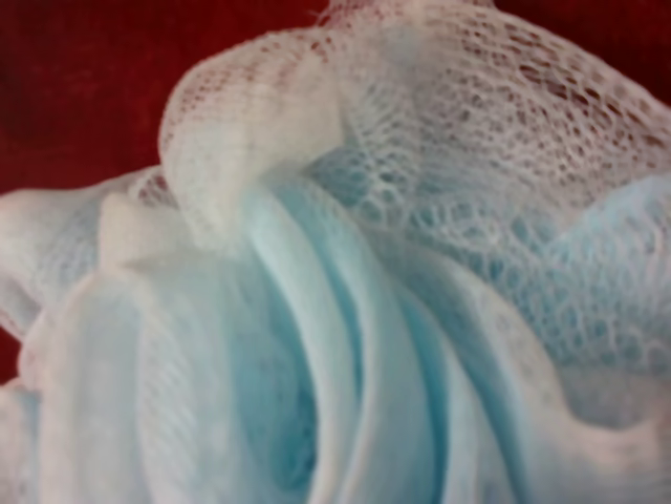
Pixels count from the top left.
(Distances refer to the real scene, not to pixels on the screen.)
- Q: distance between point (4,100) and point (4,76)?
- It's about 0.005 meters.
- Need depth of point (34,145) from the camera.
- Looks like 0.138 meters.
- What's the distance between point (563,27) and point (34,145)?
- They're about 0.110 meters apart.
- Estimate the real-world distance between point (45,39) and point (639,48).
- I'd say 0.115 meters.
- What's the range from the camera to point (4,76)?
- Depth: 0.133 meters.
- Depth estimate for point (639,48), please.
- It's about 0.120 meters away.
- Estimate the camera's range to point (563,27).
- Somewhere near 0.120 meters.
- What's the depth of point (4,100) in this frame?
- Somewhere near 0.135 meters.
